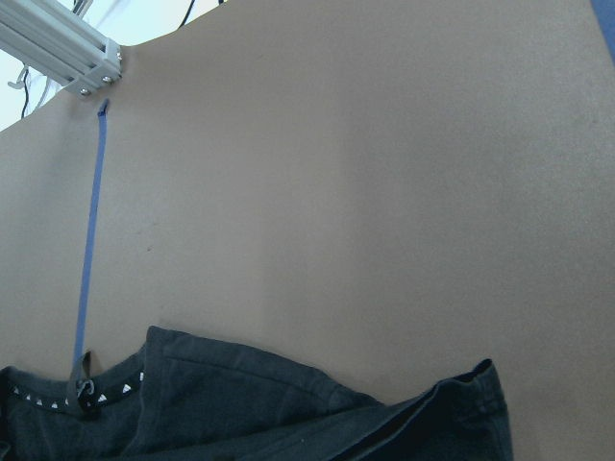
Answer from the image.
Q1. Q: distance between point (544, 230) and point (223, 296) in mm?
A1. 195

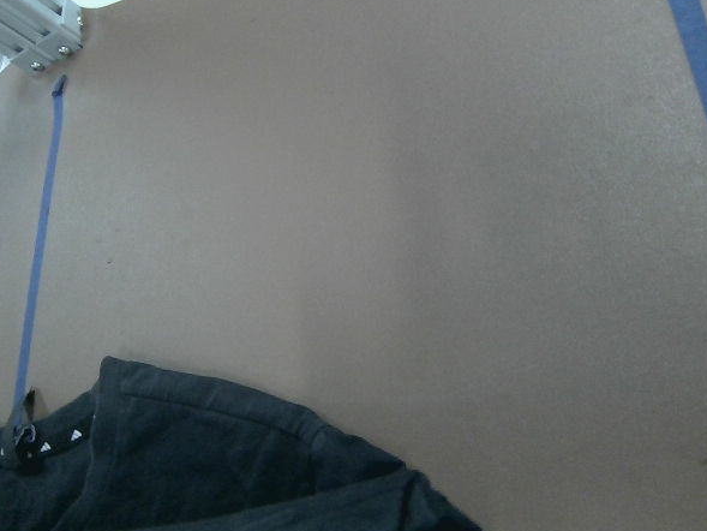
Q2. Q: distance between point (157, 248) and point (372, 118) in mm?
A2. 148

